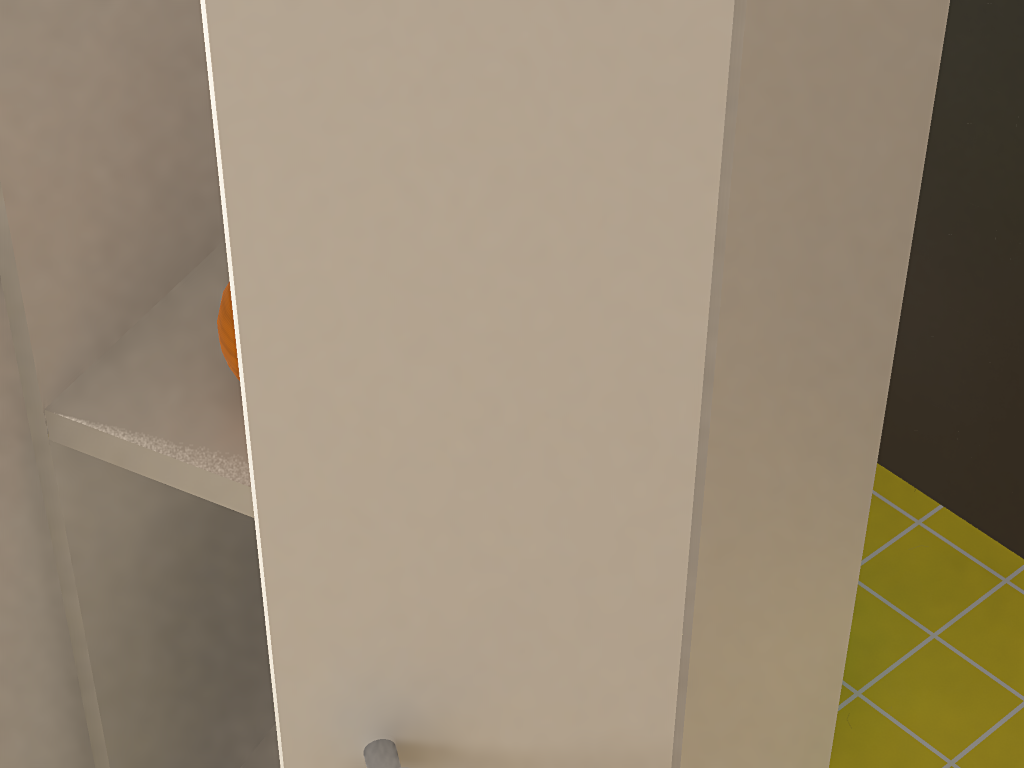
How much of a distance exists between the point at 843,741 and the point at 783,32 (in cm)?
54.9

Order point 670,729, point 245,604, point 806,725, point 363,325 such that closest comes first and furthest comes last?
point 363,325 → point 670,729 → point 806,725 → point 245,604

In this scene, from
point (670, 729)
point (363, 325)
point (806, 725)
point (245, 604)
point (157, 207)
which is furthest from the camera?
point (245, 604)

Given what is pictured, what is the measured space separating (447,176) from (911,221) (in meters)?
0.296

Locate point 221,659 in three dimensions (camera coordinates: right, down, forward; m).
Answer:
(-0.129, 0.122, 0.920)

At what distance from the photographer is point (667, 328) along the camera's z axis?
21.41 inches

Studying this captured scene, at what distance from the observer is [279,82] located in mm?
469

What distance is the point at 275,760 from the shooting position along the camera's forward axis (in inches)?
38.43

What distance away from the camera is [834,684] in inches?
35.24

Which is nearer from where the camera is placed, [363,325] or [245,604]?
[363,325]

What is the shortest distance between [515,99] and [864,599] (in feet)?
2.111

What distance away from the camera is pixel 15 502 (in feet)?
2.347

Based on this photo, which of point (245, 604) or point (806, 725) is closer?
point (806, 725)

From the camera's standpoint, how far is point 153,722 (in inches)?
34.63

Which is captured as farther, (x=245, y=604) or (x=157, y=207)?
(x=245, y=604)

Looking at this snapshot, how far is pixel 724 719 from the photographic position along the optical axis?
0.718 metres

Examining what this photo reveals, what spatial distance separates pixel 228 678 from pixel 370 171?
0.487 metres

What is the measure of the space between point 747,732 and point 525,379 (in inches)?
10.43

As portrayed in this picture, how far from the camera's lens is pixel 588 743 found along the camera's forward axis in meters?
0.645

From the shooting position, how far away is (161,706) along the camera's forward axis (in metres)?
0.882

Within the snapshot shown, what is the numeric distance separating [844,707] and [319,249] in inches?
23.34

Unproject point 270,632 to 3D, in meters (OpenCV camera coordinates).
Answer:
(-0.068, 0.070, 0.581)

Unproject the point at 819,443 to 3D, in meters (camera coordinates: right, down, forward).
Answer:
(0.107, 0.021, 0.720)
